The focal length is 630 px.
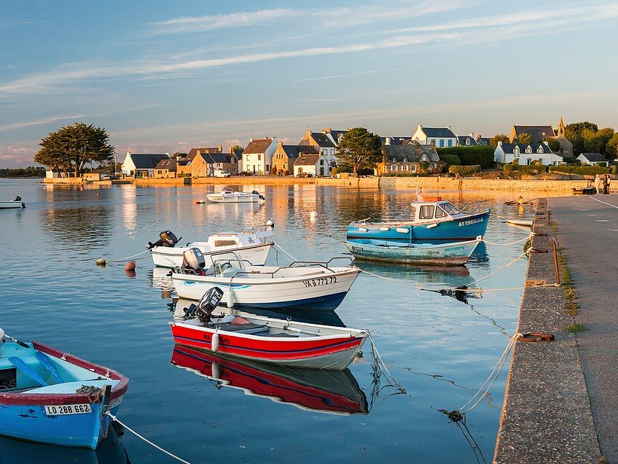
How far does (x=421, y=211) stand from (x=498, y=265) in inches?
224

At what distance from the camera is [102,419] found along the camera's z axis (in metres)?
10.5

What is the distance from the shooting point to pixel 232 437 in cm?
1141

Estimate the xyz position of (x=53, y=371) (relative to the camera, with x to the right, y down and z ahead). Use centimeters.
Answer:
(-498, 273, 1221)

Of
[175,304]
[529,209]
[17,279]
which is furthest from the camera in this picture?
[529,209]

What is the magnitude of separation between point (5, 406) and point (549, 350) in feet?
32.1

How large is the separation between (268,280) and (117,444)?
9805mm

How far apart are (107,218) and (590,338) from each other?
200 ft

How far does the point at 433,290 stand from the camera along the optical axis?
25.8 meters

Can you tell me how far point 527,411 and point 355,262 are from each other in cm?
2523

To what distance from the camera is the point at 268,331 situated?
15862mm

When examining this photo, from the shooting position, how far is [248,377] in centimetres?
1490

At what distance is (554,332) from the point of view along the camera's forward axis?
42.4 ft

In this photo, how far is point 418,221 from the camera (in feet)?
115

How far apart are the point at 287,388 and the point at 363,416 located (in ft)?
7.92

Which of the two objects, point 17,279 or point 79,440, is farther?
point 17,279

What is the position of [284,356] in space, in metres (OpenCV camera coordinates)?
(-0.59, 2.97, 14.96)

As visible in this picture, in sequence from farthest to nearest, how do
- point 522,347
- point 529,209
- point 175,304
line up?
point 529,209
point 175,304
point 522,347

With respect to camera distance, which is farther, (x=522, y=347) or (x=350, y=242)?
(x=350, y=242)

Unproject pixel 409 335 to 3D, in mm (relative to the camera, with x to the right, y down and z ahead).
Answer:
(2924, 3028, 18401)

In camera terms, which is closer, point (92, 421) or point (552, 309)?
point (92, 421)

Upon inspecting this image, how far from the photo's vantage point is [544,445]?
7586 millimetres

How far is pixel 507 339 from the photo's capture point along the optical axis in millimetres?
17540
